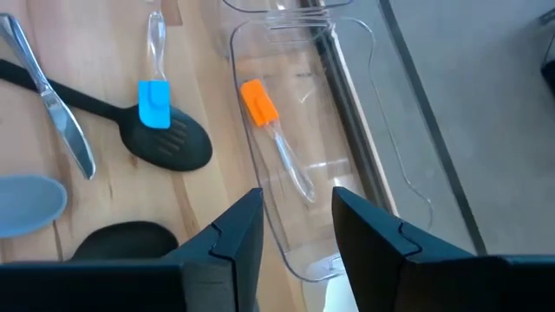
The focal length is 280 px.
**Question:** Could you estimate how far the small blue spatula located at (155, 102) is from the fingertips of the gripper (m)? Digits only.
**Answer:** 0.251

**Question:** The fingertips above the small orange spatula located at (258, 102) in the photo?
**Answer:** no

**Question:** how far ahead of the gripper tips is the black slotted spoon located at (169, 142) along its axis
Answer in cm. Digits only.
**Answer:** 19.8

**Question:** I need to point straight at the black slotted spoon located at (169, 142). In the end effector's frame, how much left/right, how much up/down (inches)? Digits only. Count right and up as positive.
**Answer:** [-5.1, -1.6]

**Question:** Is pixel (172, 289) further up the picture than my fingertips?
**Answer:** no

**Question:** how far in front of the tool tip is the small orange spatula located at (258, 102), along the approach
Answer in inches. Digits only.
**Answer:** 10.6

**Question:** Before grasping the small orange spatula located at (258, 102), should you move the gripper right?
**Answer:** no

